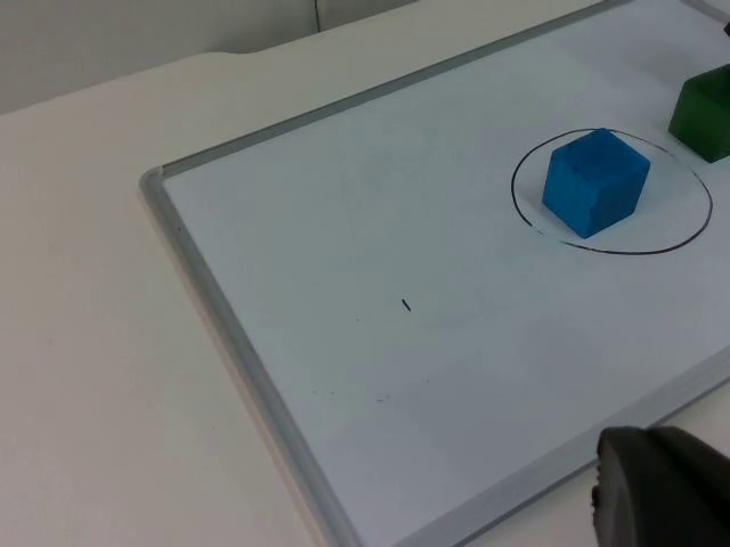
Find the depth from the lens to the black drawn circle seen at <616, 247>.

51.1cm

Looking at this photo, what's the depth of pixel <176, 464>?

41.8cm

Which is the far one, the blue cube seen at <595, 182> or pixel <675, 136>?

pixel <675, 136>

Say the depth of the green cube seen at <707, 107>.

54.9cm

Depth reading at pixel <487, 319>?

47.6cm

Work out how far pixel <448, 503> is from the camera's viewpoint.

39.4cm

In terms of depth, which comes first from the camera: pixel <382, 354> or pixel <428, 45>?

pixel <382, 354>

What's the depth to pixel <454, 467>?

40.7cm

